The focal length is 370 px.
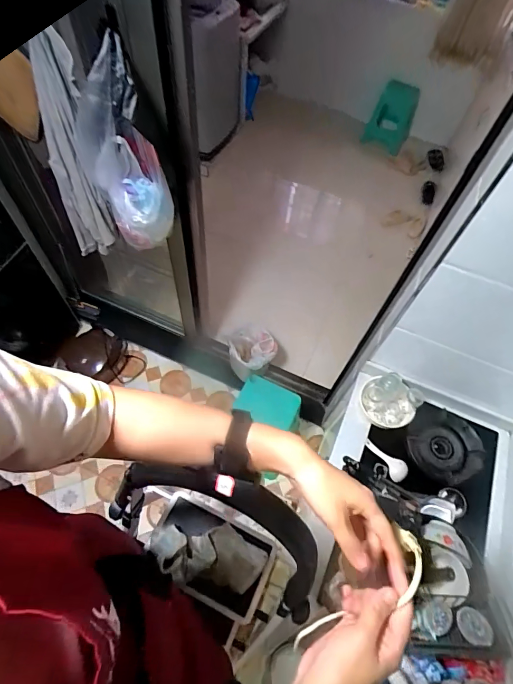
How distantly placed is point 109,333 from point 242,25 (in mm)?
1995

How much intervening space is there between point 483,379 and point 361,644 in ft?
3.621

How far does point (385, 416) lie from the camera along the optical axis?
4.238 ft

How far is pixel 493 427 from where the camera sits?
51.95 inches

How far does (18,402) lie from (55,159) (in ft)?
3.946

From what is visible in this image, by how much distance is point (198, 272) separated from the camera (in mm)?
1850

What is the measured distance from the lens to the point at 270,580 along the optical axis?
0.822 metres

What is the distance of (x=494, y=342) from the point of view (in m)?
1.067

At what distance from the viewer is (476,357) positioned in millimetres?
1138

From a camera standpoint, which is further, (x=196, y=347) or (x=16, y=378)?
(x=196, y=347)

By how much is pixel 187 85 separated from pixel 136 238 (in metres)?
0.487

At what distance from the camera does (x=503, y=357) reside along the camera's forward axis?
3.572 ft

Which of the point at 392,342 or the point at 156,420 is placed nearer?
the point at 156,420

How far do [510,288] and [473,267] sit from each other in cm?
10.7

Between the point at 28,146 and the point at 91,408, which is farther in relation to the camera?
the point at 28,146

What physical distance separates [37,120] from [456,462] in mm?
1705

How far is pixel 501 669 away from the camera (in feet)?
2.823

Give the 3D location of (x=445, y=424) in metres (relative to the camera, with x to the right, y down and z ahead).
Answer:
(0.646, 0.281, 1.280)

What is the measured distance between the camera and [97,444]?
35.2 centimetres

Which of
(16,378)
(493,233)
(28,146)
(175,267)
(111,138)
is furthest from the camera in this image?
(175,267)

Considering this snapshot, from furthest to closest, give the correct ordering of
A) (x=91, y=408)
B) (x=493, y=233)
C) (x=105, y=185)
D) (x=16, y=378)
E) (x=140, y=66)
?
(x=105, y=185) > (x=140, y=66) > (x=493, y=233) > (x=91, y=408) > (x=16, y=378)

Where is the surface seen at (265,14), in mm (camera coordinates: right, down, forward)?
(52, -1855, 2117)

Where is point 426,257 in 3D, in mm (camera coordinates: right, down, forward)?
(466, -230, 1023)
